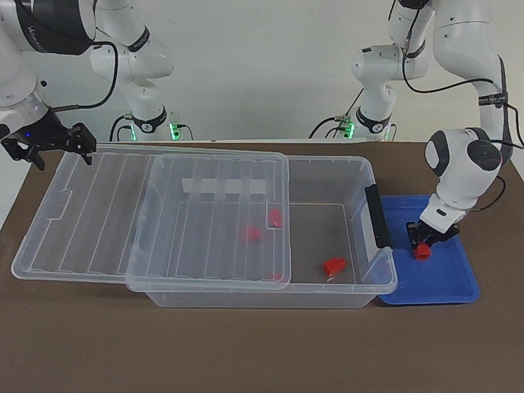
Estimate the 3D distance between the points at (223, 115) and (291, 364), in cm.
142.7
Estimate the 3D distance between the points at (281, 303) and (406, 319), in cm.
31.1
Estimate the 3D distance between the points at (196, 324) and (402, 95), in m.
1.58
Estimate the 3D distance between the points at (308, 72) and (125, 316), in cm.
138.3
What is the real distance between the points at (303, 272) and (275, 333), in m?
0.18
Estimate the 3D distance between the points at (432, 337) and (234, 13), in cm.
138.9
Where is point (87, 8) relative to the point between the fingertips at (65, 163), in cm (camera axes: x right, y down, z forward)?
14.4, -19.9, -20.7
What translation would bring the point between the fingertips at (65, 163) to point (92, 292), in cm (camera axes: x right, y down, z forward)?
-3.2, 30.4, 18.2
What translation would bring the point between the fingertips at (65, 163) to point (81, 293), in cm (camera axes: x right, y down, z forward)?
-5.9, 30.7, 18.0
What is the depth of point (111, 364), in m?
0.82
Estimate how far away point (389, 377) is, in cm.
81.8
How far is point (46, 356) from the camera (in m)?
0.83
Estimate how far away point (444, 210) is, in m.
0.81
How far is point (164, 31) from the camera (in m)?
1.55
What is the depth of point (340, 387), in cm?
80.1
